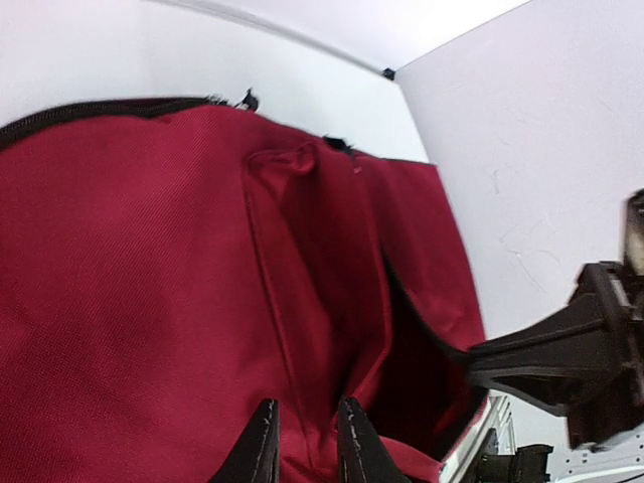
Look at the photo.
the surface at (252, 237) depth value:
17.0 cm
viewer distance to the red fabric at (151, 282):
14.0 cm
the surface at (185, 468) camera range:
12.6 cm
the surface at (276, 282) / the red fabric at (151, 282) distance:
6.1 cm
